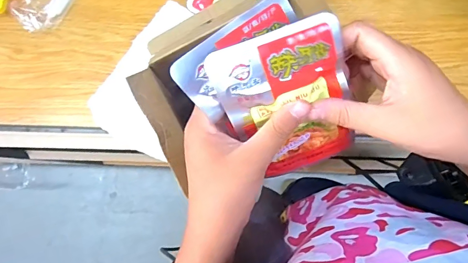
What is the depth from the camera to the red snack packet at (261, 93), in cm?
26.8
